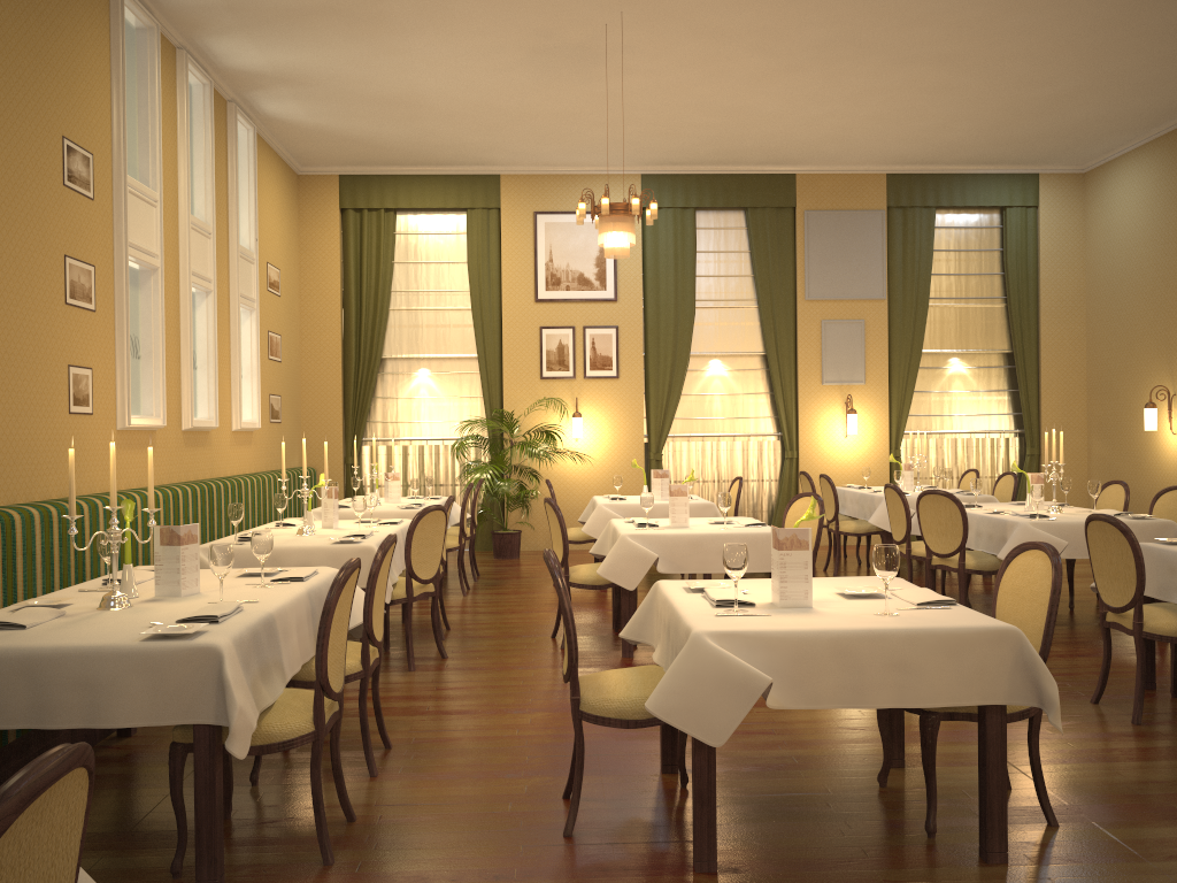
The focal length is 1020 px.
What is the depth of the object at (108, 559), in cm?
417.1
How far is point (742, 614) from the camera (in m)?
3.362
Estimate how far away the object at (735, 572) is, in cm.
344.9
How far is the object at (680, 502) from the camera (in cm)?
657.7
